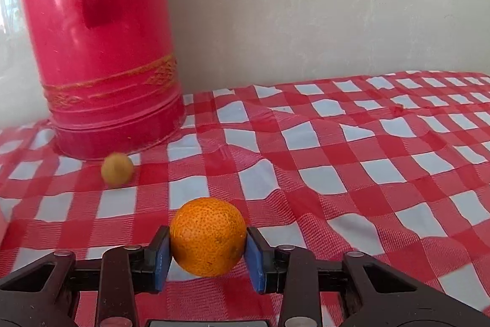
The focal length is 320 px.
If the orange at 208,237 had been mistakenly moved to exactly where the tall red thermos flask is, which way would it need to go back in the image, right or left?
right
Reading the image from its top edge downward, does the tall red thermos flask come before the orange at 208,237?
yes
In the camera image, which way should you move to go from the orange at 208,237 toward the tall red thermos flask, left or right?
left
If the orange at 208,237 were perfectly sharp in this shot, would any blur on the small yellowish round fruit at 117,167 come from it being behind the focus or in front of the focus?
behind the focus
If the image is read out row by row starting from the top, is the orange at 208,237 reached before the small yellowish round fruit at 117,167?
no
